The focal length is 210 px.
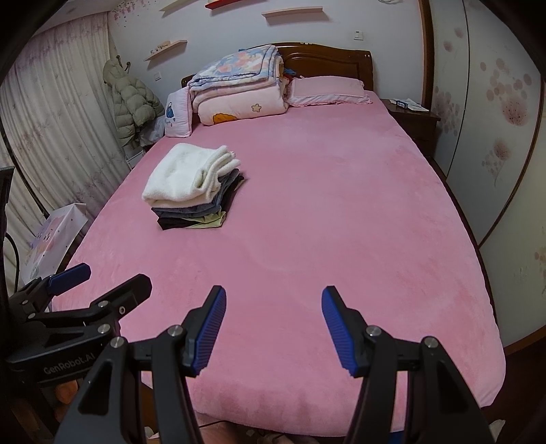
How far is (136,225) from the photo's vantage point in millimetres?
744

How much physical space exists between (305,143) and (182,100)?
99.2 cm

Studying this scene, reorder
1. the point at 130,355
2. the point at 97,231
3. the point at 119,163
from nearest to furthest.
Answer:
the point at 130,355, the point at 97,231, the point at 119,163

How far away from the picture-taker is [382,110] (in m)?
1.096

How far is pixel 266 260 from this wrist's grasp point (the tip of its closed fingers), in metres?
0.410

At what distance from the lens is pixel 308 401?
12.05 inches

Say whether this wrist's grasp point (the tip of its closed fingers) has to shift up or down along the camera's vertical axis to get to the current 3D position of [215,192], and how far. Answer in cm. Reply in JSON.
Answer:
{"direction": "up", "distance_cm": 17.2}

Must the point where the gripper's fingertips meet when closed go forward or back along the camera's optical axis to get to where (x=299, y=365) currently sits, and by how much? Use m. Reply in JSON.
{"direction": "forward", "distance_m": 0.231}

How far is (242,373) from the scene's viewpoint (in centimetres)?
36.4

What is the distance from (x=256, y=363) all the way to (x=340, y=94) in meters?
1.607

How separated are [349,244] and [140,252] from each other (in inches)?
27.03

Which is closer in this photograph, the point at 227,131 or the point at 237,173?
the point at 237,173

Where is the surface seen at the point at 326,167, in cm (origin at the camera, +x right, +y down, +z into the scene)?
(20.0, -25.4, 74.7)

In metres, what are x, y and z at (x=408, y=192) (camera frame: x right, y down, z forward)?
(0.457, -0.142, 0.593)

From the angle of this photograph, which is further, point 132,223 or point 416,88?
point 416,88

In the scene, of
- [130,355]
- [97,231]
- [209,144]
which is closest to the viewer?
[130,355]

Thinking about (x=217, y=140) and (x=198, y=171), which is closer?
(x=198, y=171)

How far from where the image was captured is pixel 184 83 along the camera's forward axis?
1.520 meters

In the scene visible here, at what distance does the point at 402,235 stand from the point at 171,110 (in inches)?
63.31

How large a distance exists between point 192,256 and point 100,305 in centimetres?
51.2

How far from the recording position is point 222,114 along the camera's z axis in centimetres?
125.3

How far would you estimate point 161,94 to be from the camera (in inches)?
66.86

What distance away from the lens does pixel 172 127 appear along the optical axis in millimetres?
1301

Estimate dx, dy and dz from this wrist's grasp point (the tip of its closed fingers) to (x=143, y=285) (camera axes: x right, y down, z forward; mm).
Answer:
(-101, 2, 5)

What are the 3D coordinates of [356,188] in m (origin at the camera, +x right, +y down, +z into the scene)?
(0.275, -0.152, 0.646)

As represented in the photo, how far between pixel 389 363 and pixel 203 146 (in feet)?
4.168

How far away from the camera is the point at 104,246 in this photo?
709mm
